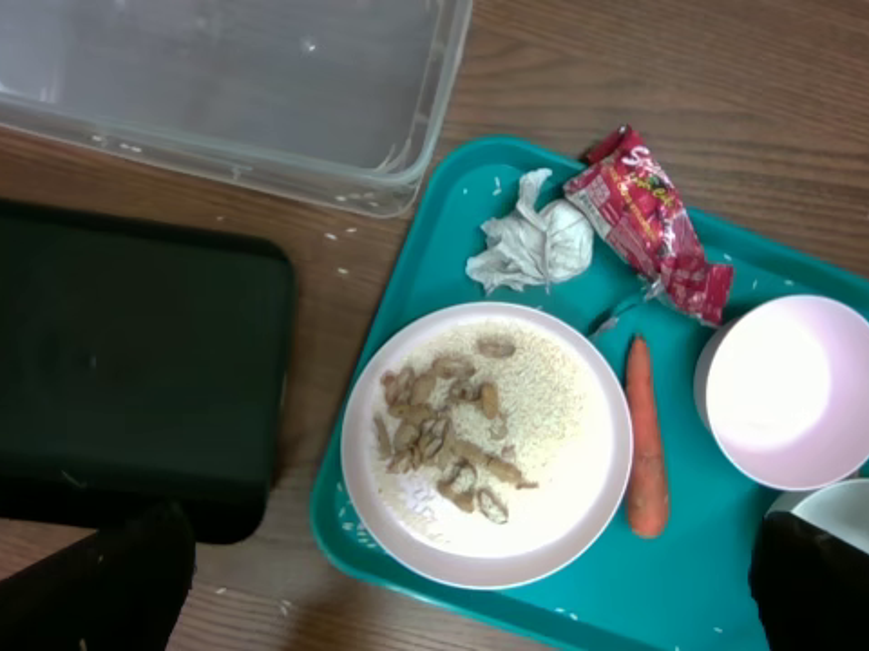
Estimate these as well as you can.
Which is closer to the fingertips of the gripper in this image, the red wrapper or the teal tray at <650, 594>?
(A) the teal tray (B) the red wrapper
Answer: B
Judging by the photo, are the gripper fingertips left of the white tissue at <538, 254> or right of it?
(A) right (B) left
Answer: B
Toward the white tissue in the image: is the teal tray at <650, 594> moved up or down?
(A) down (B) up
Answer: B
